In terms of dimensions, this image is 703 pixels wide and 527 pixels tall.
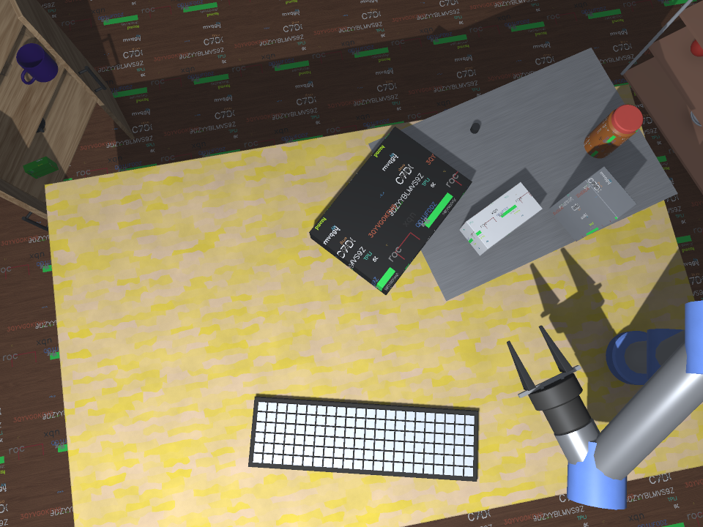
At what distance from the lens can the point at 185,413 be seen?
3.533 feet

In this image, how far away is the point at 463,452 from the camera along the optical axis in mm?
1051

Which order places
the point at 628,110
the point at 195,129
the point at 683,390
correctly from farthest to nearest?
the point at 195,129
the point at 628,110
the point at 683,390

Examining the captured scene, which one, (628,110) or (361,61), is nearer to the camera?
(628,110)

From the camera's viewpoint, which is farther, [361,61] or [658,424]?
[361,61]

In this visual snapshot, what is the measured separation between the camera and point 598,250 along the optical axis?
3.756 feet

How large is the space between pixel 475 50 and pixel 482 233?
1390mm

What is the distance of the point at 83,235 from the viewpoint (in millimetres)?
1142

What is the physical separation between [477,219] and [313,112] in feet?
4.052

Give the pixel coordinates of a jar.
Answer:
(614, 131)

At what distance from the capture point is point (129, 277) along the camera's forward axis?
112.6 cm

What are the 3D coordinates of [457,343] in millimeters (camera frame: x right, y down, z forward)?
(211, 160, 1107)

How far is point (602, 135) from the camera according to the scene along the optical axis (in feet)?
3.617

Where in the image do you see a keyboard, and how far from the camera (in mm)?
(364, 438), 1058 mm

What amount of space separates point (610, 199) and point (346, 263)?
0.499 metres

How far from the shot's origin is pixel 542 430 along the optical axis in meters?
1.076

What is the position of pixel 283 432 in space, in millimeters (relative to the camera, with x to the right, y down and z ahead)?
(-129, 324, 1058)

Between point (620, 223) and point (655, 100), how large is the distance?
1294 millimetres

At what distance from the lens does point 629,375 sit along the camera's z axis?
106.3 cm
